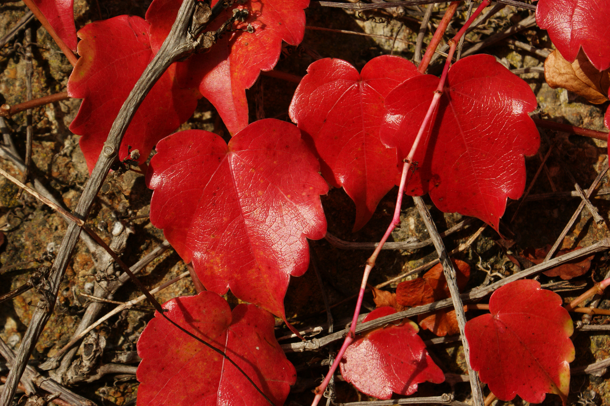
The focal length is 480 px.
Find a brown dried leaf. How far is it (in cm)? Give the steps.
Location: (430, 285)
Opposite edges: (396, 300), (469, 269)
Size in pixels = sqrt((469 - 396)^2 + (300 - 269)^2) = 79 px
Physical size: about 3.8 cm
Depth = focal length * physical size / size in pixels = 480 * 3.8 / 79 = 23.1 cm
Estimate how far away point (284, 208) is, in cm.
19.9
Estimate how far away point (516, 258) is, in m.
0.240
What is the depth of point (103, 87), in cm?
20.1
